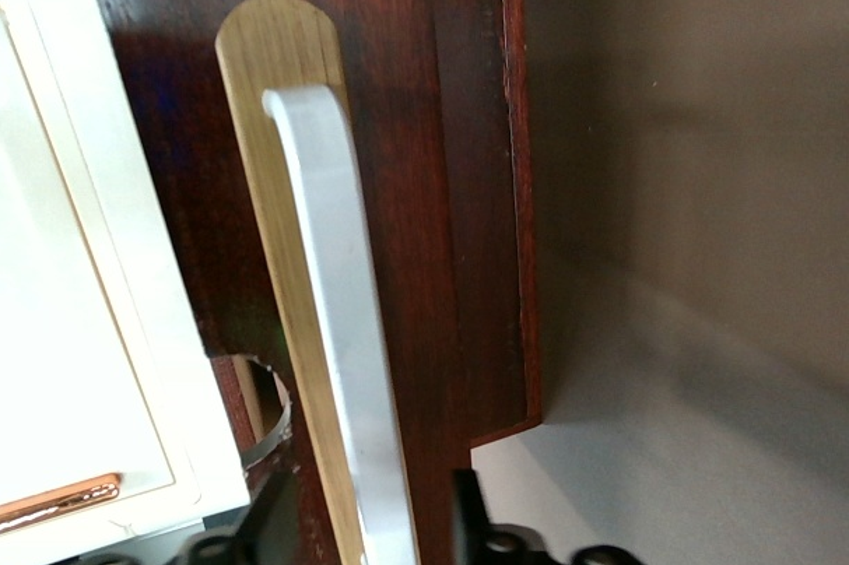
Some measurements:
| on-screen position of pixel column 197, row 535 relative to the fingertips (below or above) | below |
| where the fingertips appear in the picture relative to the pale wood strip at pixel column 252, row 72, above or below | below |
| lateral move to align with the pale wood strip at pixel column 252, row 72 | 1.0 in to the left |
